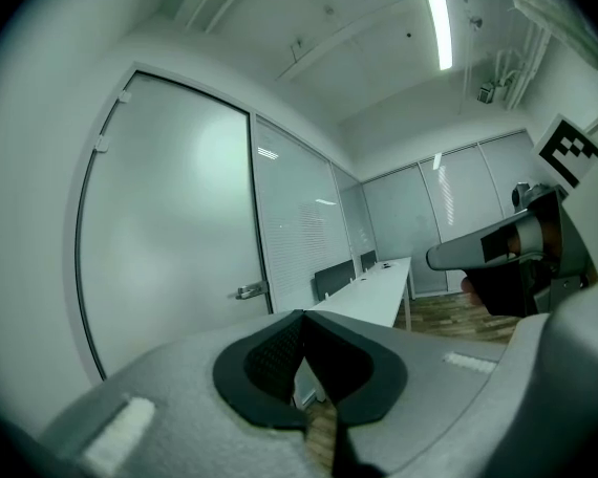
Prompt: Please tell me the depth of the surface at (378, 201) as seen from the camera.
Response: 2625 millimeters

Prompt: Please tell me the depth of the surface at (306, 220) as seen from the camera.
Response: 1300 millimeters

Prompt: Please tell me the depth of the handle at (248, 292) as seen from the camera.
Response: 767 millimeters

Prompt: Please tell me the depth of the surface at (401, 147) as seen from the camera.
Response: 2256 millimeters

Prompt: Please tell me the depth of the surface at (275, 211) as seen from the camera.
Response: 1051 millimeters

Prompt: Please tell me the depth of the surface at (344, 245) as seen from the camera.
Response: 1714 millimeters

